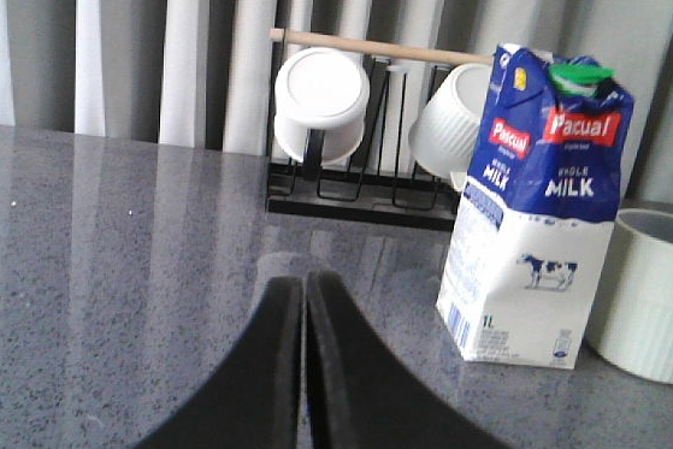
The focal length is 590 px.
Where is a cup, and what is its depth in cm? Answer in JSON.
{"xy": [644, 317], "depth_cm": 37.7}
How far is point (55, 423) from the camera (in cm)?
28.8
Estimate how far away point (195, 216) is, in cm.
55.5
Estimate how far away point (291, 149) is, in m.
0.57
